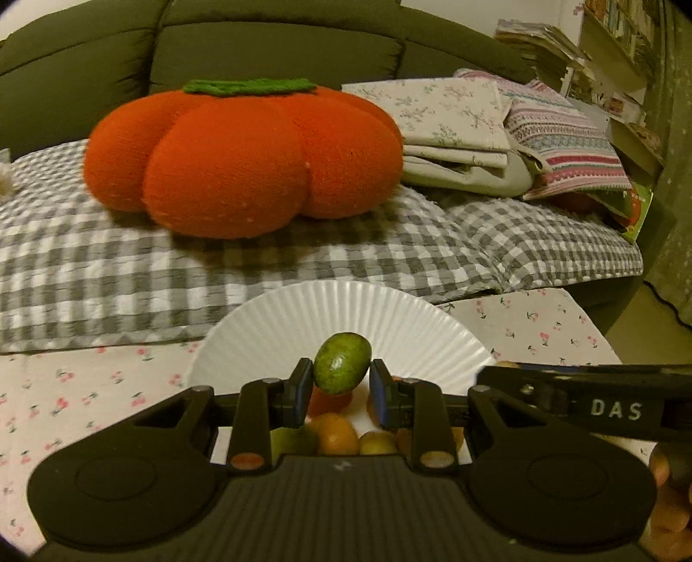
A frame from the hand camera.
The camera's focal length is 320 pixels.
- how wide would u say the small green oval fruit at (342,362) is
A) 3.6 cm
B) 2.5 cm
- B
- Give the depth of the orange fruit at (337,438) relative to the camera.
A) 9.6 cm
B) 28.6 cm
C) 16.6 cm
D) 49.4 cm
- C
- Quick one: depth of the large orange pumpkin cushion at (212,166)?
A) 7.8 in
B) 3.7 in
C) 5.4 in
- A
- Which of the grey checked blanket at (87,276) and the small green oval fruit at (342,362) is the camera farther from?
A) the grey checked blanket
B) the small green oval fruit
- A
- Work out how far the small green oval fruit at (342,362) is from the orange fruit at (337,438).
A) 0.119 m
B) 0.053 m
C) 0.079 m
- B
